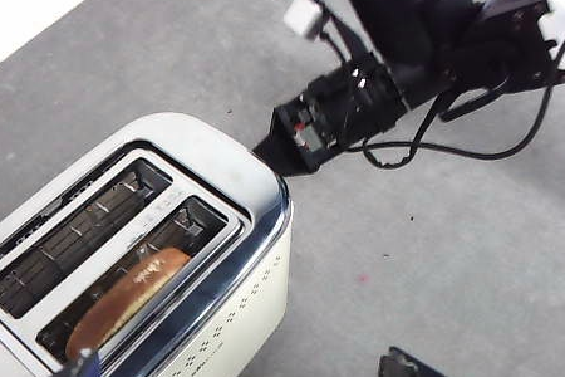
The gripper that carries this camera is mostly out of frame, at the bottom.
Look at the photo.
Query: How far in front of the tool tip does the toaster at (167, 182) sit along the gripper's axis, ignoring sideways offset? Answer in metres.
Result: 0.285 m.
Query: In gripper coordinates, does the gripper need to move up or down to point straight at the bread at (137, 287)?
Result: Down.
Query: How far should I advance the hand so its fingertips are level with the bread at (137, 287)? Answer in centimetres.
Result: 21.9 cm.
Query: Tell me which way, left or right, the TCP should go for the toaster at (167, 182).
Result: Left.
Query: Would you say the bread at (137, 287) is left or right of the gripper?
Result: Left.
